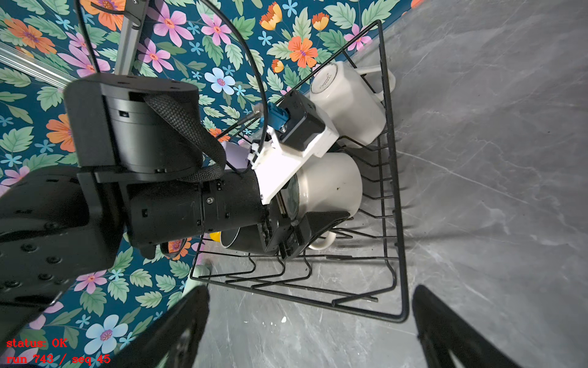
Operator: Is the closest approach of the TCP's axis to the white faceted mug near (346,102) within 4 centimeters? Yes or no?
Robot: no
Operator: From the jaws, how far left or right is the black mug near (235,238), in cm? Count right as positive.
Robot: -11.9
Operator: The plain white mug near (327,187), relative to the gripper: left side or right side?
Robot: right
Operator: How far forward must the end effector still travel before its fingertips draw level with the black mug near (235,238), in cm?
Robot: 20.8
